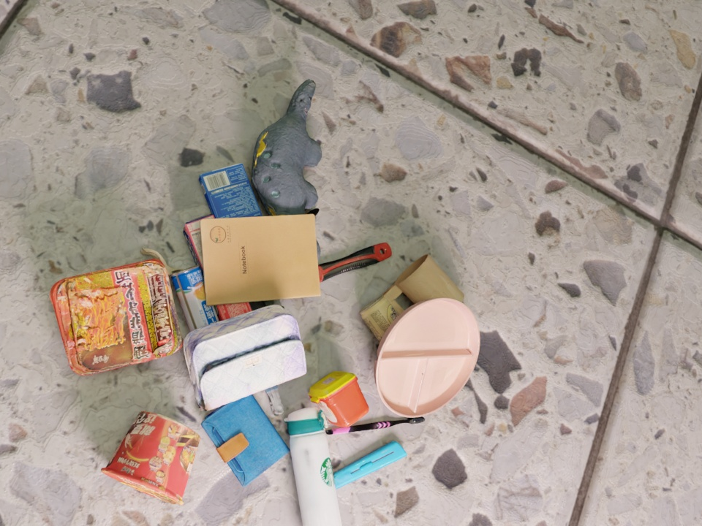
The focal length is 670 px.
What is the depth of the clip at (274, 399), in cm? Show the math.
Edge pixels: (272, 387), (280, 417)
Actual span ~ 5.4 cm
Apparent span = sqrt((280 - 272)**2 + (417 - 387)**2) = 31 px
Distance from the camera = focal length * actual span / apparent span = 670 * 5.4 / 31 = 116.7 cm
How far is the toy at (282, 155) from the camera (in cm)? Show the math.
Edge pixels: (307, 79), (306, 213)
Actual span ~ 24.7 cm
Apparent span = sqrt((307 - 306)**2 + (213 - 79)**2) = 134 px
Distance from the camera = focal length * actual span / apparent span = 670 * 24.7 / 134 = 123.5 cm
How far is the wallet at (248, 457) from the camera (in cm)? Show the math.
Edge pixels: (223, 405), (266, 469)
Actual span ~ 13.1 cm
Apparent span = sqrt((266 - 223)**2 + (469 - 405)**2) = 77 px
Distance from the camera = focal length * actual span / apparent span = 670 * 13.1 / 77 = 114.0 cm
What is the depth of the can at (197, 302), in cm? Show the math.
Edge pixels: (183, 269), (203, 326)
Actual span ~ 10.4 cm
Apparent span = sqrt((203 - 183)**2 + (326 - 269)**2) = 60 px
Distance from the camera = focal length * actual span / apparent span = 670 * 10.4 / 60 = 116.1 cm
